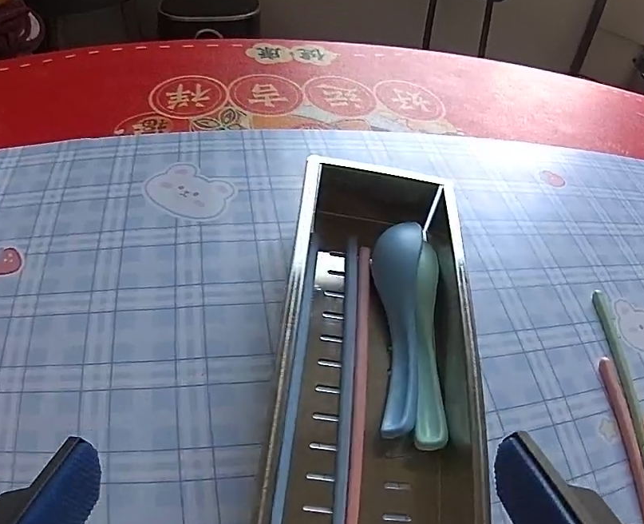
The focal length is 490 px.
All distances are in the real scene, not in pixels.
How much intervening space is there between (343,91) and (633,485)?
41.7 cm

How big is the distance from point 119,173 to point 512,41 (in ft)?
4.535

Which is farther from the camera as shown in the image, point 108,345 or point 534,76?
point 534,76

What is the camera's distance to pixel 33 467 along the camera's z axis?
0.192 m

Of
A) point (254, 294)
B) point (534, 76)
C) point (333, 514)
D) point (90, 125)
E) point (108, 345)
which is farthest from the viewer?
point (534, 76)

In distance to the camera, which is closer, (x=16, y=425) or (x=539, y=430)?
(x=16, y=425)

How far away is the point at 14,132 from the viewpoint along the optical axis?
1.205 feet

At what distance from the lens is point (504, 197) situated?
38.7cm

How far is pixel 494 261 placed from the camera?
33.3 cm

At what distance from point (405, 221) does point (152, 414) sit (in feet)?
0.671

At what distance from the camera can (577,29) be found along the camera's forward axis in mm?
1318

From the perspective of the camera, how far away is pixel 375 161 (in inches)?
15.36

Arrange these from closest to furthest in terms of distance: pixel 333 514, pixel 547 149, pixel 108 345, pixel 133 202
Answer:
pixel 333 514, pixel 108 345, pixel 133 202, pixel 547 149

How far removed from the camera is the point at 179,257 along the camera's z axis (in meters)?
0.294

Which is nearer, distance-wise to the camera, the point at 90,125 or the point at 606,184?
the point at 90,125

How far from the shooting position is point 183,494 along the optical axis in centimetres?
19.9

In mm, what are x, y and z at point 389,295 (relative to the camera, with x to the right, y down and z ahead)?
(39, 19, 278)

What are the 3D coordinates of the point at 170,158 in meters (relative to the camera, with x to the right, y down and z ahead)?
(-0.115, -0.081, 0.360)

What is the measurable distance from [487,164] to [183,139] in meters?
0.262

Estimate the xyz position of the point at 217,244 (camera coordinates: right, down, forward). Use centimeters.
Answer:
(-6.6, -1.2, 30.6)

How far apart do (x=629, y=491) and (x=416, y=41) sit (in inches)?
51.29

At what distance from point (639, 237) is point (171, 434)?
42.0 centimetres

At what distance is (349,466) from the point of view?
0.217 meters
